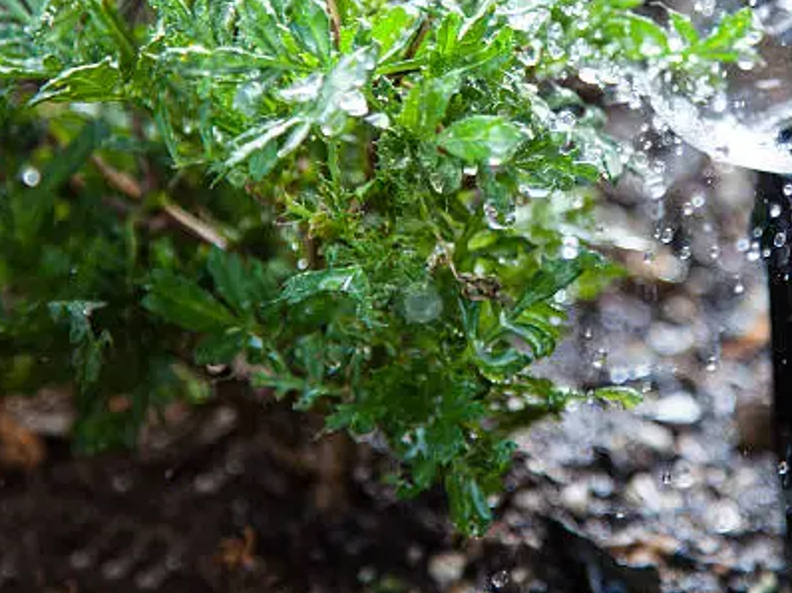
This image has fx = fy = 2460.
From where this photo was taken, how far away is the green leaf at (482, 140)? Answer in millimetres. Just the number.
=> 503
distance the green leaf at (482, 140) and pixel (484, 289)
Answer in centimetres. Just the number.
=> 6.1
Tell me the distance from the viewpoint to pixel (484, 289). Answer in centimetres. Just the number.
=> 55.4
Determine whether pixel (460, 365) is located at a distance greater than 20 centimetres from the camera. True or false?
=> true
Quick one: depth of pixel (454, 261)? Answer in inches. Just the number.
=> 21.6
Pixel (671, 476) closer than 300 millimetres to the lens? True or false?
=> false
